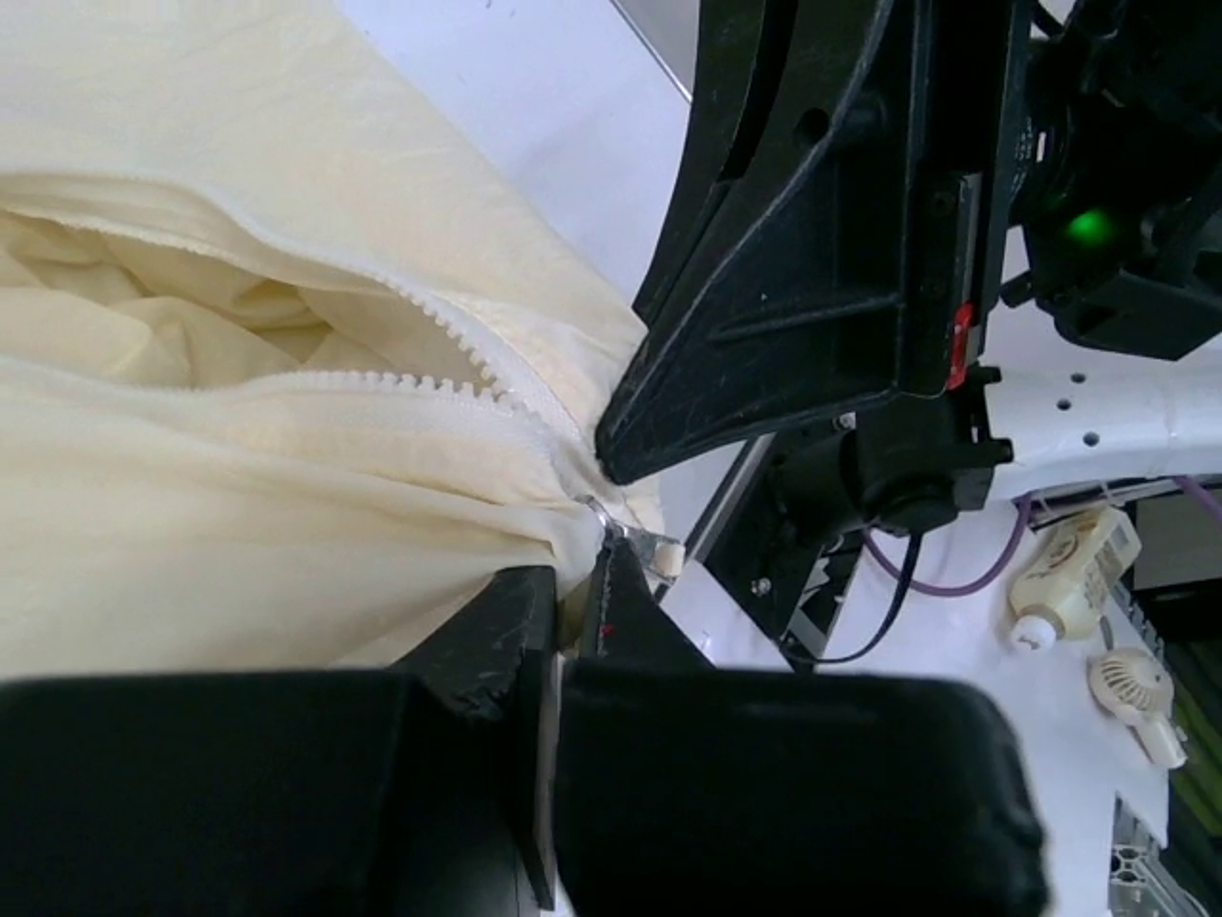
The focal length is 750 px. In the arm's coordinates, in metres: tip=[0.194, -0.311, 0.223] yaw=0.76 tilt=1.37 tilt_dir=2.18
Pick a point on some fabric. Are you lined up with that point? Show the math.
Fabric: at (226, 234)
Going straight down, the gripper lands at: (287, 683)
Gap right in the picture ≈ -0.072 m
Gap up in the picture ≈ 0.093 m
Picture right, in the arm's axes = (cos(yaw), sin(yaw)) = (cos(0.76), sin(0.76)) = (0.725, 0.689)
Picture up, in the arm's axes = (-sin(yaw), cos(yaw)) = (-0.689, 0.725)
Move = gap right × picture right + gap up × picture up = -0.072 × (0.725, 0.689) + 0.093 × (-0.689, 0.725) = (-0.116, 0.018) m
Target = tip + move = (0.194, -0.311) + (-0.116, 0.018) = (0.078, -0.293) m
Length of the move = √((-0.116)² + 0.018²) = 0.117 m
Lined up (within 0.02 m)? 0.117 ≥ 0.02, so no
